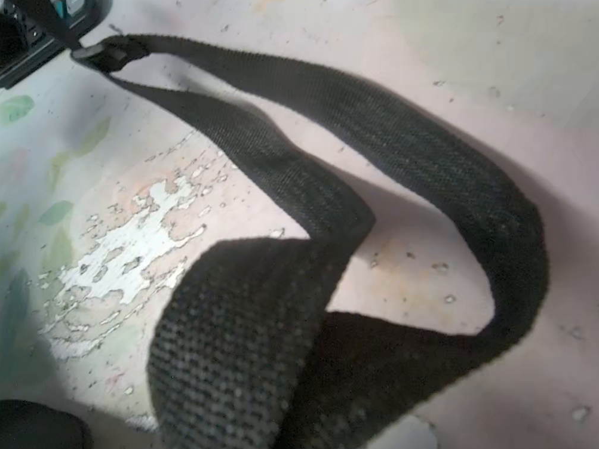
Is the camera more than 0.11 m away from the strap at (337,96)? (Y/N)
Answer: Y
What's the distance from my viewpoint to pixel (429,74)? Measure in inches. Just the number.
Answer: 7.3
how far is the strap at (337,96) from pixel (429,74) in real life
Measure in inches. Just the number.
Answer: 1.5
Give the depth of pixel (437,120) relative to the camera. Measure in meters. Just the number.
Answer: 0.175
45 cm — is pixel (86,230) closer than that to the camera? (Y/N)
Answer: Y
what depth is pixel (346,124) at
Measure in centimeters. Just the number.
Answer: 18.4
